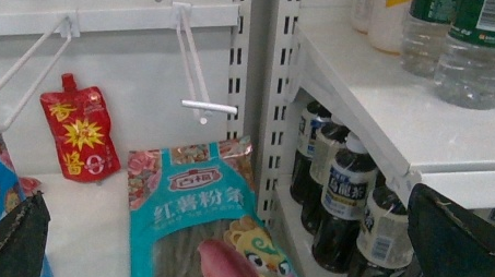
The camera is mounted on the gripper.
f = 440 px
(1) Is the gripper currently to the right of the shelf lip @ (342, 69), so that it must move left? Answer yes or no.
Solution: No
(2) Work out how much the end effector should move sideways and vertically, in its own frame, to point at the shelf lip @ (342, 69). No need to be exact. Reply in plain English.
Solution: The alignment correction needed for the shelf lip @ (342, 69) in the gripper's own frame is 7 in to the right and 5 in down.
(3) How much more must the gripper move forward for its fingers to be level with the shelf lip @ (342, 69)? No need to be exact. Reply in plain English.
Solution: The axial distance from the jaws to the shelf lip @ (342, 69) is 14 in.
